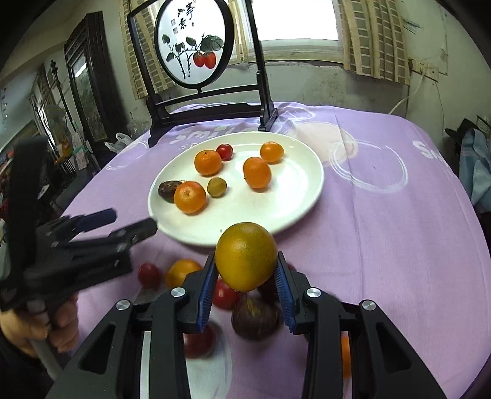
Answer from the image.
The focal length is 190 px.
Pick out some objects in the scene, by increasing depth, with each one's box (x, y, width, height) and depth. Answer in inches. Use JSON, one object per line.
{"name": "red cherry tomato", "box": [183, 325, 33, 33], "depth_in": 4.6}
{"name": "brown chestnut", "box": [231, 296, 50, 44], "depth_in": 5.4}
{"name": "red cherry tomato", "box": [212, 279, 28, 31], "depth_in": 6.0}
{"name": "small orange fruit", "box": [164, 259, 38, 30], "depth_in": 6.6}
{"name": "red cherry tomato", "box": [138, 263, 23, 26], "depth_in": 7.1}
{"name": "small orange fruit", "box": [173, 181, 34, 33], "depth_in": 9.2}
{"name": "small orange fruit", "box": [243, 157, 29, 32], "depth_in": 9.6}
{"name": "white plate", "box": [148, 132, 176, 114], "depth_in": 10.2}
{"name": "brown chestnut", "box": [158, 180, 24, 23], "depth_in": 10.2}
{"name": "small orange fruit", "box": [194, 150, 28, 26], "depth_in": 11.4}
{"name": "small orange fruit", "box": [260, 141, 24, 22], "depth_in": 11.5}
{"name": "red cherry tomato", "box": [204, 52, 12, 17], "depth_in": 12.6}
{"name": "red cherry tomato", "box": [216, 144, 17, 17], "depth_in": 12.7}
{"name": "red cherry tomato", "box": [193, 51, 12, 17], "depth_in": 13.0}
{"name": "white plastic bag", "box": [105, 133, 28, 20], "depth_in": 39.3}

